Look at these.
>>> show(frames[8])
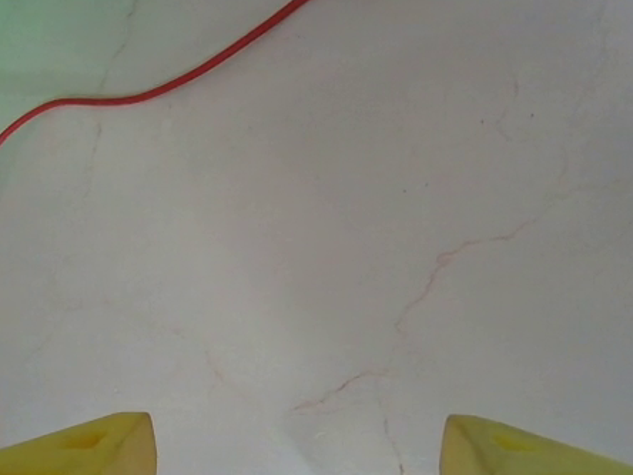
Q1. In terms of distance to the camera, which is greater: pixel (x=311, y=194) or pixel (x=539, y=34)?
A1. pixel (x=311, y=194)

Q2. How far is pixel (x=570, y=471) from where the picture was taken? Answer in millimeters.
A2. 73 mm

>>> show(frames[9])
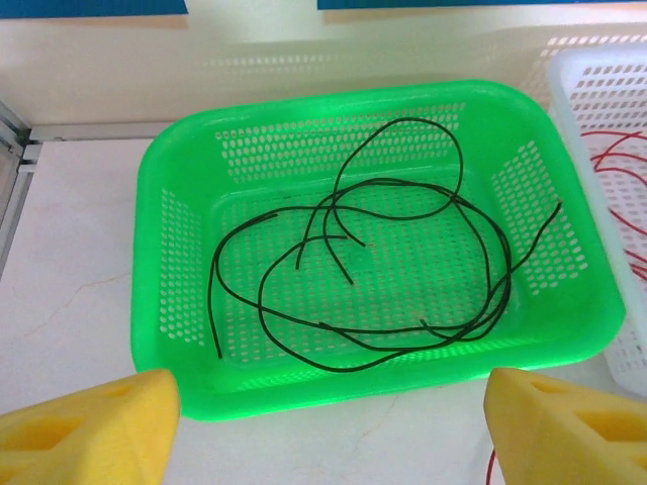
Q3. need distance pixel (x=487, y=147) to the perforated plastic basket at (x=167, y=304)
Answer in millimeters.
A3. 345 mm

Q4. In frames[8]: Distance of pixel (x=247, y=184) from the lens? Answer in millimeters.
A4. 214 mm

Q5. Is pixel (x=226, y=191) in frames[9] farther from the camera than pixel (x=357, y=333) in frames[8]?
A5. yes

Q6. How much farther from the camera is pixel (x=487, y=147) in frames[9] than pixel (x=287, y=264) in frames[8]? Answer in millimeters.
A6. 204 mm

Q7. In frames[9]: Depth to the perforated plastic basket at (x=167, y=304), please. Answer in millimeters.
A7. 320 mm

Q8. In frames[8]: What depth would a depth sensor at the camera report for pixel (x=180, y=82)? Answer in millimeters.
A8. 222 mm

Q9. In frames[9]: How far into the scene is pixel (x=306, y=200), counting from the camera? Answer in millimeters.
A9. 434 mm

